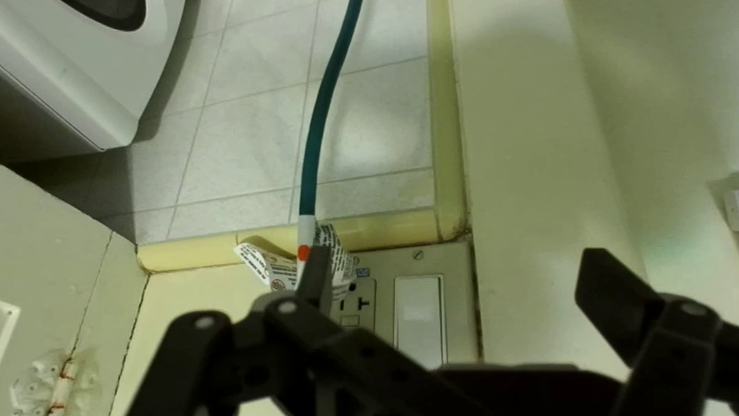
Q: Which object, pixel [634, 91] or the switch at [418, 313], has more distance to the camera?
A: pixel [634, 91]
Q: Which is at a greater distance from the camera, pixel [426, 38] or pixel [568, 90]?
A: pixel [426, 38]
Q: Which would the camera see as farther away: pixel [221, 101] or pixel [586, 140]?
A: pixel [221, 101]
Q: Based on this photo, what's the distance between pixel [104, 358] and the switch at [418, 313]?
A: 23.3 centimetres
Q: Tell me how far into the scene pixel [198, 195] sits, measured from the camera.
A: 38.1 centimetres
